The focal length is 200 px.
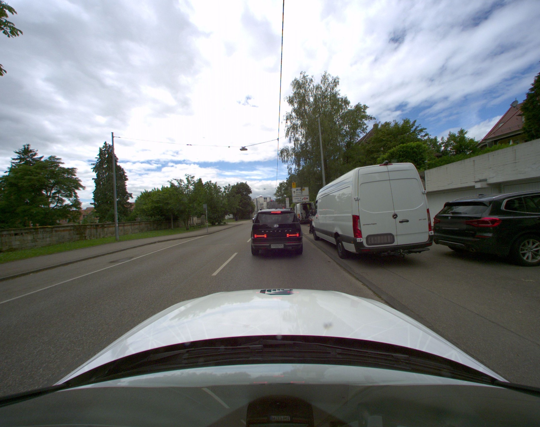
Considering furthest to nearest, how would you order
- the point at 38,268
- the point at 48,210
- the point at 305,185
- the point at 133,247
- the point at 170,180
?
the point at 48,210
the point at 305,185
the point at 170,180
the point at 133,247
the point at 38,268

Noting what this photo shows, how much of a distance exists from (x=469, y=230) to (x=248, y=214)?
74035mm

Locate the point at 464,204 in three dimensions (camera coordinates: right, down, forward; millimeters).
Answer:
(5645, -232, 5986)

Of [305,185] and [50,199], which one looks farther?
[50,199]

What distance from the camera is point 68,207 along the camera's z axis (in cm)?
4451

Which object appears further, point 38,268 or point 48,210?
point 48,210

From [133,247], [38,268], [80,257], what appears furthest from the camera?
[133,247]

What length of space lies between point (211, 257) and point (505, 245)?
789cm

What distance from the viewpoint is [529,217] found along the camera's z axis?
14.8ft

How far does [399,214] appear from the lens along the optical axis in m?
5.02

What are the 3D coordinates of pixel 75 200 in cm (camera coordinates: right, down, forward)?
(-4178, -253, 4260)

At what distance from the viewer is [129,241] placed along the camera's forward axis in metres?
15.0

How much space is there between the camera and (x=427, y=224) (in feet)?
16.6

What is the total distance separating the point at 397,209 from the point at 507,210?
2339mm

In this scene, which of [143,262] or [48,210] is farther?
[48,210]

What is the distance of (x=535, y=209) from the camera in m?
4.67

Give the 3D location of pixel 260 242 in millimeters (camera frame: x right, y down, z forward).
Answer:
(-455, 1010, 6816)

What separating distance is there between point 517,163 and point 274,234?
9.61 meters

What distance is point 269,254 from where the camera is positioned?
22.7 ft

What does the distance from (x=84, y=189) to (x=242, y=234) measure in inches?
1793

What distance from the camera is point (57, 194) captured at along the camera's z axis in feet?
142

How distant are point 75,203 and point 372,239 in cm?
5749

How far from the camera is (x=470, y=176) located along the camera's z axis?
956cm
